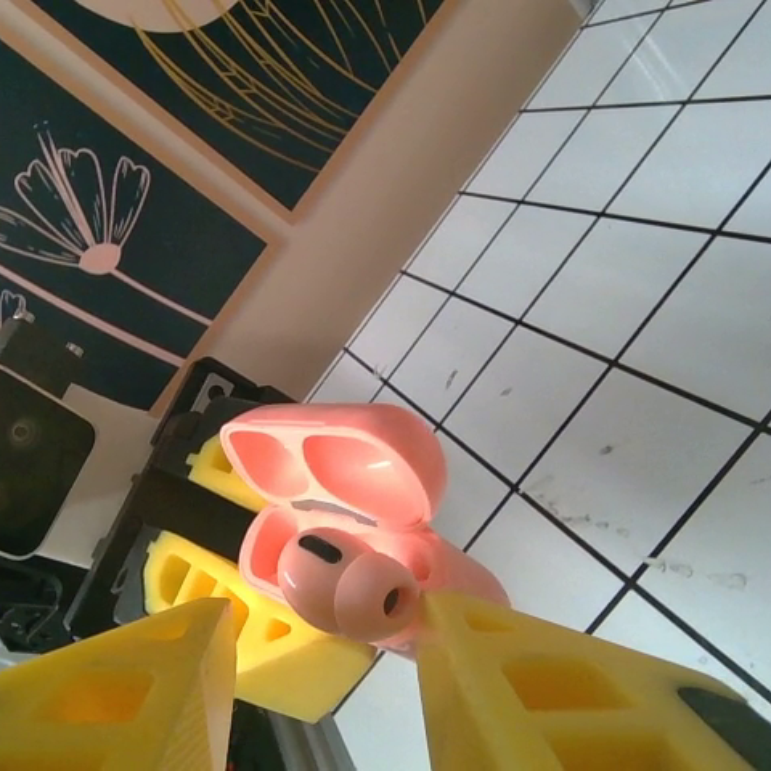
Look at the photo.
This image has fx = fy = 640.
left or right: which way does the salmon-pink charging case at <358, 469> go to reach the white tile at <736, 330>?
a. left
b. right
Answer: b. right
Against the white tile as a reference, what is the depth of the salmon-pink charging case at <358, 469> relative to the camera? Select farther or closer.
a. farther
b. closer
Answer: b. closer
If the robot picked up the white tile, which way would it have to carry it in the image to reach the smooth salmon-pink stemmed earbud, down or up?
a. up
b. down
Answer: b. down
